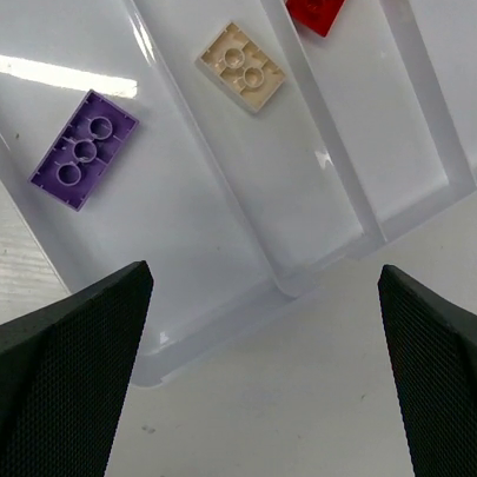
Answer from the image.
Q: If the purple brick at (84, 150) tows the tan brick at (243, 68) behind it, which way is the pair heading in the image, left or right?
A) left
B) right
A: A) left
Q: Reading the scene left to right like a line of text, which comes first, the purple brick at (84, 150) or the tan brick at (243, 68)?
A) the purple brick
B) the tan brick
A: A) the purple brick
